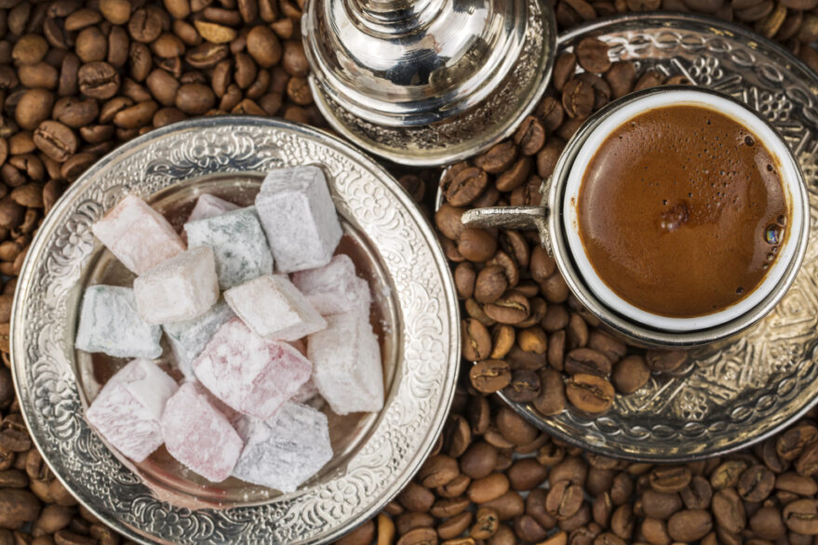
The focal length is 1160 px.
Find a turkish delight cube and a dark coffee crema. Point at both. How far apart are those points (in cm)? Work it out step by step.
Turkish delight cube: pixel (249, 370), depth ≈ 29.7 cm
Dark coffee crema: pixel (682, 212), depth ≈ 27.3 cm
Offset in the image plane ≈ 11.4 cm
Depth offset = 29.7 - 27.3 = 2.4 cm
Distance = √(offset in the image plane² + depth offset²) = √(11.4² + 2.4²) = 11.6 cm
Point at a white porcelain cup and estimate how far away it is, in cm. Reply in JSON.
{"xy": [580, 263], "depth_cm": 27.4}
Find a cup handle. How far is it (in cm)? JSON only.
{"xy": [512, 219], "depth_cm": 29.3}
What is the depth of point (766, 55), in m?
0.324
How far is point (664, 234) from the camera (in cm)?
27.3
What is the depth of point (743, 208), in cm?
27.2
